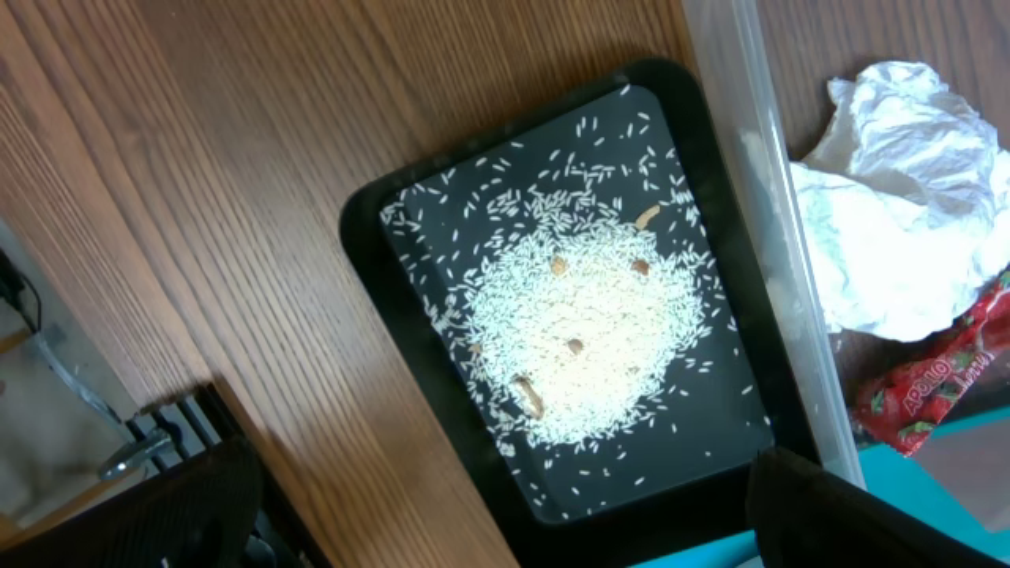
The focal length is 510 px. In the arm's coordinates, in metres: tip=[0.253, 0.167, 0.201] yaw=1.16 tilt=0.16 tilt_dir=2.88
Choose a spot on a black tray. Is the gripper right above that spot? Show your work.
Black tray: pixel (668, 519)
Going straight down, the gripper lands at: (515, 239)
Gap right in the picture ≈ 0.102 m
Gap up in the picture ≈ -0.181 m
Picture right, in the arm's axes = (cos(yaw), sin(yaw)) = (cos(1.16), sin(1.16)) = (0.399, 0.917)
Picture up, in the arm's axes = (-sin(yaw), cos(yaw)) = (-0.917, 0.399)
Move = gap right × picture right + gap up × picture up = 0.102 × (0.399, 0.917) + (-0.181) × (-0.917, 0.399) = (0.207, 0.021) m
Target = tip + move = (0.253, 0.167) + (0.207, 0.021) = (0.460, 0.188) m
Distance to move = √(0.207² + 0.021²) = 0.208 m
Lined up (within 0.02 m)? 0.208 ≥ 0.02, so no
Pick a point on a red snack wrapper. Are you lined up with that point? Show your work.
Red snack wrapper: pixel (906, 399)
Going straight down, the gripper lands at: (515, 239)
Gap right in the picture ≈ 0.211 m
Gap up in the picture ≈ -0.075 m
Picture right, in the arm's axes = (cos(yaw), sin(yaw)) = (cos(1.16), sin(1.16)) = (0.399, 0.917)
Picture up, in the arm's axes = (-sin(yaw), cos(yaw)) = (-0.917, 0.399)
Move = gap right × picture right + gap up × picture up = 0.211 × (0.399, 0.917) + (-0.075) × (-0.917, 0.399) = (0.153, 0.164) m
Target = tip + move = (0.253, 0.167) + (0.153, 0.164) = (0.406, 0.331) m
Distance to move = √(0.153² + 0.164²) = 0.224 m
Lined up (within 0.02 m)? 0.224 ≥ 0.02, so no
